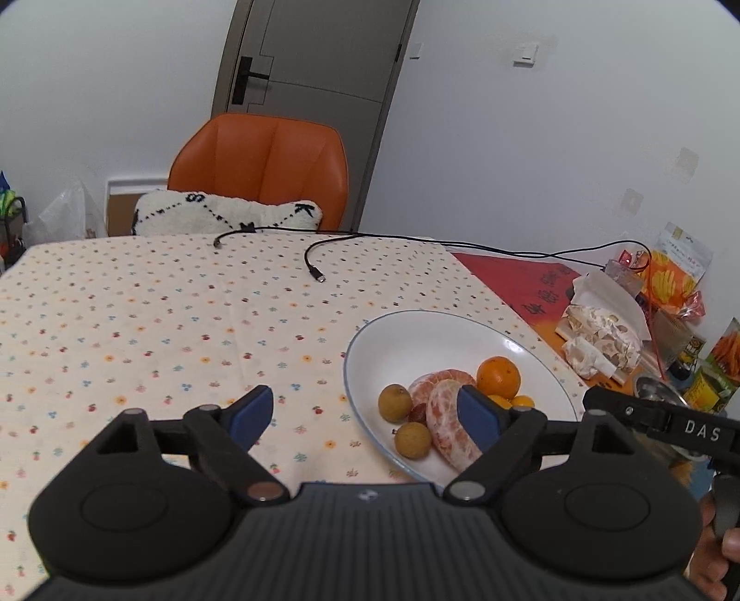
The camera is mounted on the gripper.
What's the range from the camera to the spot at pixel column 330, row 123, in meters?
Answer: 1.556 meters
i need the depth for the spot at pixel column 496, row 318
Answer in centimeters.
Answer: 45.2 centimeters
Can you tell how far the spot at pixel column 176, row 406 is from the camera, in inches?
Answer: 8.6 inches
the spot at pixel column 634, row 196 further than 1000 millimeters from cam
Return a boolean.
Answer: false
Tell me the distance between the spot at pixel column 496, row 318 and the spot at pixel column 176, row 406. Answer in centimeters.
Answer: 39.8 centimeters
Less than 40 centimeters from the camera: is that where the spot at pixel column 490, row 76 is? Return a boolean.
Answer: false
